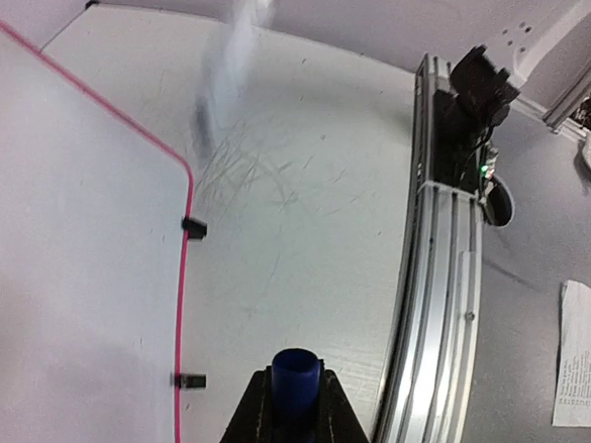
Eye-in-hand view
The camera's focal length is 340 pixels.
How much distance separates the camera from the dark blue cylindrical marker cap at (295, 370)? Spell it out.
seventy-four millimetres
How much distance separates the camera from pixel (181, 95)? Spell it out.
four hundred sixty-four millimetres
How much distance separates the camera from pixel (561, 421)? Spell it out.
three hundred nine millimetres
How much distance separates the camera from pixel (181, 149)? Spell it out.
four hundred twenty-two millimetres
